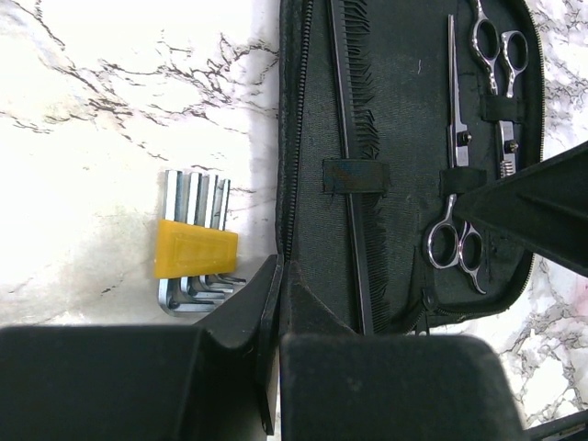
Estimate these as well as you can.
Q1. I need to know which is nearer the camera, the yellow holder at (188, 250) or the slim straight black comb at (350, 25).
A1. It's the yellow holder.

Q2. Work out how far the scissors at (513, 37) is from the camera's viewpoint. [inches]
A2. Depth: 9 inches.

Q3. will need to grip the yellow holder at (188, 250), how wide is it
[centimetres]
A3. 2 centimetres wide.

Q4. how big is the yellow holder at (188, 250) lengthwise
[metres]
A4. It's about 0.03 metres long.

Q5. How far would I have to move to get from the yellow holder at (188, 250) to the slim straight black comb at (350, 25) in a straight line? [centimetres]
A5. Just about 13 centimetres.

